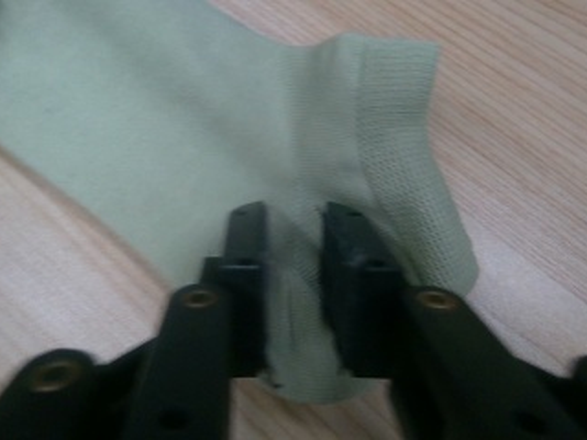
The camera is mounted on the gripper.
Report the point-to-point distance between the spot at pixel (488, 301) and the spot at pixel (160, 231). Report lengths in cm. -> 9.4 centimeters
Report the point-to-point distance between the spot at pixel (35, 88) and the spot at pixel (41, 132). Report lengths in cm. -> 1.5 centimeters
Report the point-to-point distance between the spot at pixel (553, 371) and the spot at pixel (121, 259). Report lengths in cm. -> 12.5 centimeters
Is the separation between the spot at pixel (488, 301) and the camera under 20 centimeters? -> yes
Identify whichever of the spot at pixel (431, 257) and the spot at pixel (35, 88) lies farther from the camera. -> the spot at pixel (35, 88)
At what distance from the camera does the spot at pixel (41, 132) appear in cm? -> 11.5 centimeters
